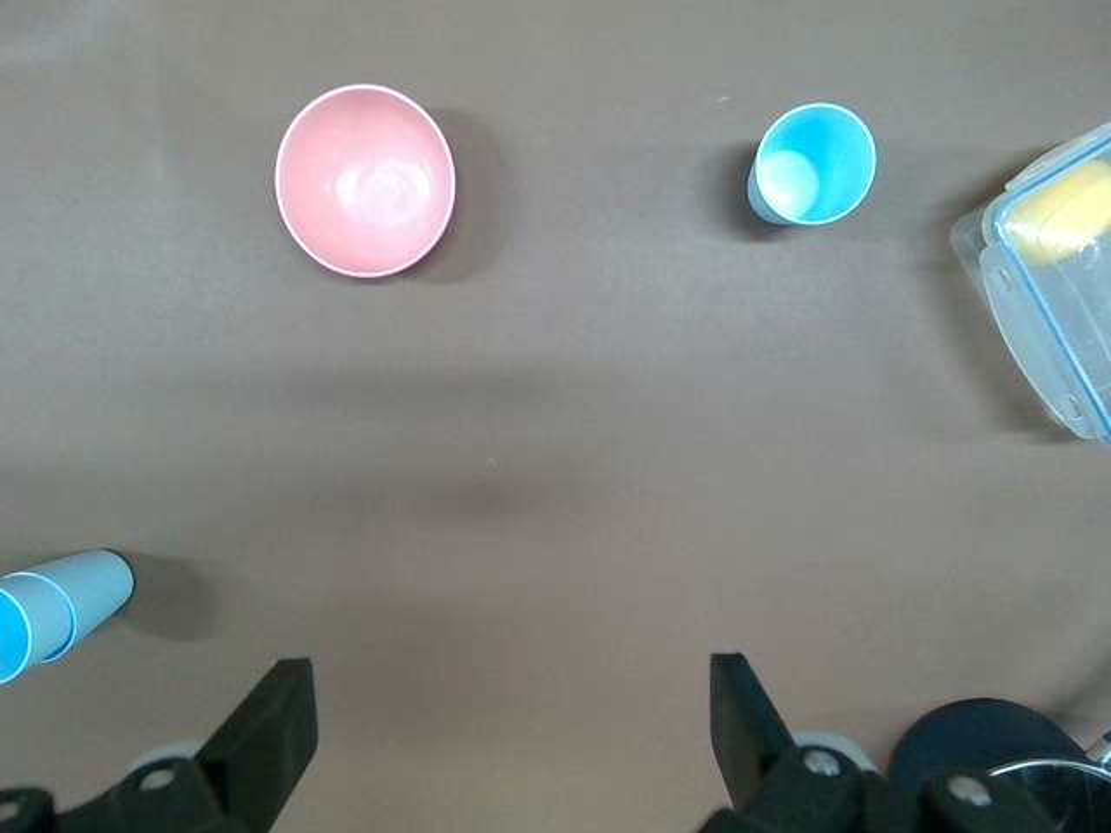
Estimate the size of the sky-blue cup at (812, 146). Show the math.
Physical span ≈ 8.3 cm
Opposite edges: (812, 104), (812, 224)
Span in pixels = 224 - 104 = 120 px
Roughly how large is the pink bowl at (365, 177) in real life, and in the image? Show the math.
Physical span ≈ 13.1 cm
Opposite edges: (298, 114), (431, 247)
Span in pixels = √((431 - 298)² + (247 - 114)²) = 188 px
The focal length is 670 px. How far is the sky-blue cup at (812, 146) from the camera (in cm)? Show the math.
Depth = focal length × physical span / span in pixels = 670 × 8.3 / 120 = 46.3 cm
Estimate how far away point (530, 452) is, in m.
0.560
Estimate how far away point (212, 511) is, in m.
0.592
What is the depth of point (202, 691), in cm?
62.3
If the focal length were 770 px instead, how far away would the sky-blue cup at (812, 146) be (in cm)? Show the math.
Depth = focal length × physical span / span in pixels = 770 × 8.3 / 120 = 53.3 cm
